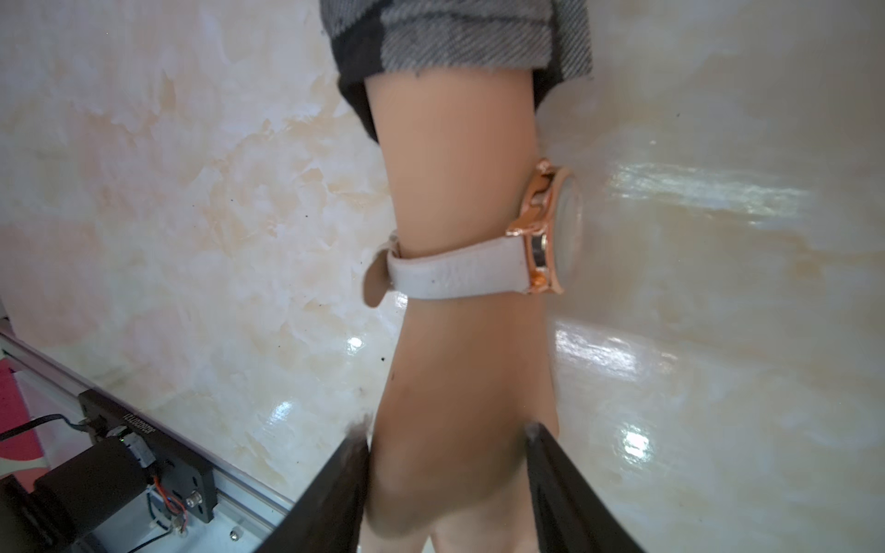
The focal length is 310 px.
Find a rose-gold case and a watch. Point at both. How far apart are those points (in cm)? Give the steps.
Rose-gold case: at (533, 225), depth ≈ 7.3 cm
Watch: at (523, 261), depth ≈ 7.5 cm
Gap across the image ≈ 0.8 cm
Depth gap = 7.5 - 7.3 = 0.2 cm
Total distance = √(gap across the image² + depth gap²) = √(0.8² + 0.2²) = 0.8 cm
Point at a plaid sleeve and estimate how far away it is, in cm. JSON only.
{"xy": [385, 35], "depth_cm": 6.8}
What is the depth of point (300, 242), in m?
0.17
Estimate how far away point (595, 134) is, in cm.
11.0
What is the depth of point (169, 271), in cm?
22.4
